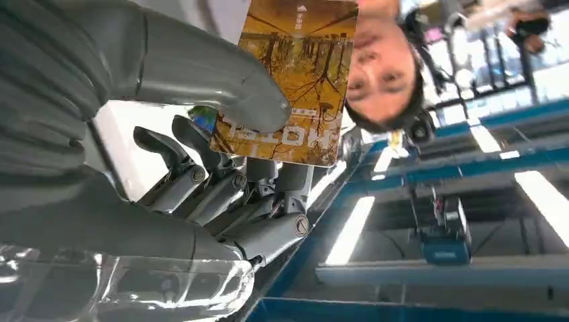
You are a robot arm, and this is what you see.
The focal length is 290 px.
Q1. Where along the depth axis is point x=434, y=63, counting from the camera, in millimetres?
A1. 1539mm.

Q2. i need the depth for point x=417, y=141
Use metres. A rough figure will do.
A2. 1.73m.

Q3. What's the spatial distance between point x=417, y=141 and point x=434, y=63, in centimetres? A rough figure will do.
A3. 45cm.

